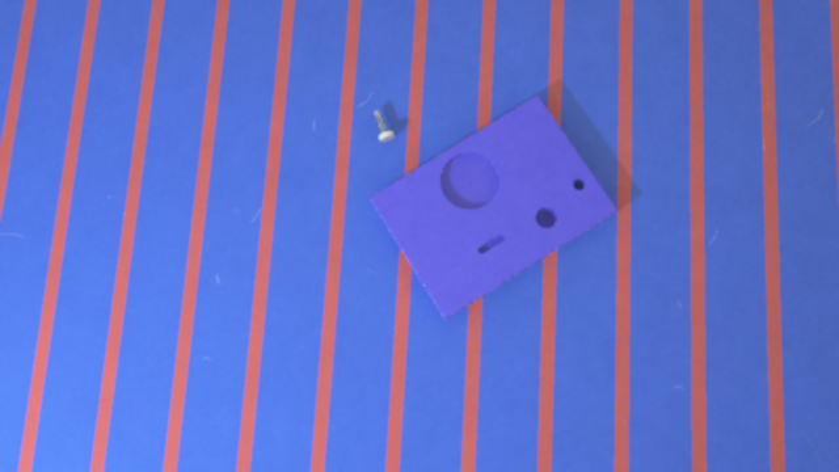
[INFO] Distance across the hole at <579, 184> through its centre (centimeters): 1 cm
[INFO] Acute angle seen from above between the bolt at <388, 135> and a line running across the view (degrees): 69°
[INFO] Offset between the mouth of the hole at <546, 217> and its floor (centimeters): 1 cm
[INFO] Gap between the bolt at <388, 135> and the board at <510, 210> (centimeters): 3 cm
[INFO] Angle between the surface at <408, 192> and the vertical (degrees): 90°
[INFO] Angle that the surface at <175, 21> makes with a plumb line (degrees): 90°
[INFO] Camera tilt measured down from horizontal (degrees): 79°
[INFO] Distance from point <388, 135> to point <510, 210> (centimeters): 11 cm
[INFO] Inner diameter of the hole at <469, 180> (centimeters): 5 cm
